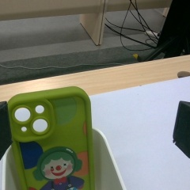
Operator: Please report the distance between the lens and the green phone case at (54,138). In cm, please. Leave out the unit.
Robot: 15.9
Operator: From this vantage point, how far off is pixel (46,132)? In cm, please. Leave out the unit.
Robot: 15.3
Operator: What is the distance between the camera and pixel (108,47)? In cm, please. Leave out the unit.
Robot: 173.2
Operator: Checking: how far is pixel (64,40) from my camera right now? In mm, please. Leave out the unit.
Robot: 1768
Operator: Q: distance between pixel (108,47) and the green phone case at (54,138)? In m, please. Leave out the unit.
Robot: 1.663
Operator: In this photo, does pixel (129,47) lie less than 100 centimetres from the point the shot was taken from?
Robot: No
